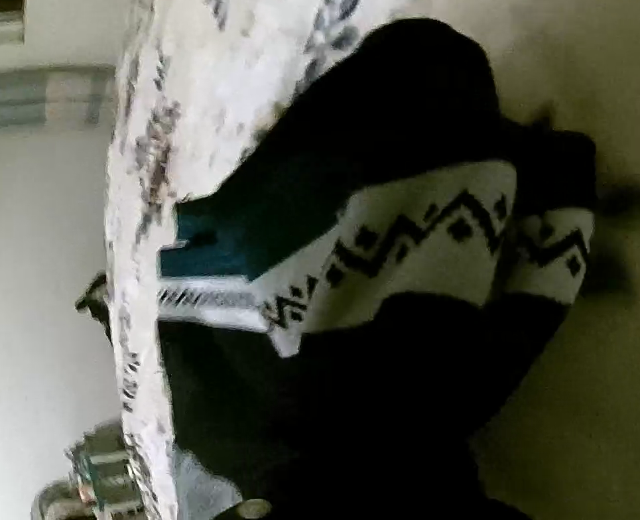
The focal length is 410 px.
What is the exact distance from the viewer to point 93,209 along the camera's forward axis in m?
1.83

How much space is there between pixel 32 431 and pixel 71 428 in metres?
0.24

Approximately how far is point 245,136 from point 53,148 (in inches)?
79.27

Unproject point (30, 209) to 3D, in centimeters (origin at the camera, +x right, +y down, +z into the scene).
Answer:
(-142.7, -30.5, 163.2)

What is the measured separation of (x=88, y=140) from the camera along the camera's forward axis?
177.4 cm

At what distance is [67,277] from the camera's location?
5.804 feet

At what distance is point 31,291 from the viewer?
5.429 ft

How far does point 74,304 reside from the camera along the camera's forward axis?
1.80 metres

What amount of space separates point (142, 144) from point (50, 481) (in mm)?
2130

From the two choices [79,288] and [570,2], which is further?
[79,288]

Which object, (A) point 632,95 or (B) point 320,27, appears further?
(B) point 320,27

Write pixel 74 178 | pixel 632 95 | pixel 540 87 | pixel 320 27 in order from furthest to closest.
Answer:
pixel 74 178
pixel 320 27
pixel 540 87
pixel 632 95

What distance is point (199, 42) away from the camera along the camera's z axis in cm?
32.6

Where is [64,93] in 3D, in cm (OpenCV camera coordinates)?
(-117.9, -80.3, 149.1)

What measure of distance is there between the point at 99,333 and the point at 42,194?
0.78 meters

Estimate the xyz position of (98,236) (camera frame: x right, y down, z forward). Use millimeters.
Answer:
(-1121, -156, 1850)

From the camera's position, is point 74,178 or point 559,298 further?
point 74,178

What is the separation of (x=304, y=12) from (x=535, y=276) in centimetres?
16.6

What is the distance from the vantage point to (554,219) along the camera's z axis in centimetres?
7.9

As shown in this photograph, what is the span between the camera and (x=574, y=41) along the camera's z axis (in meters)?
0.07

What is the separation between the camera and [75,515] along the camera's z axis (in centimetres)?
148.8

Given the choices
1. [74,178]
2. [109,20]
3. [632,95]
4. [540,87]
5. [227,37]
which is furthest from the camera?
[74,178]

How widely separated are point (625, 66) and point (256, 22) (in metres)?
0.21
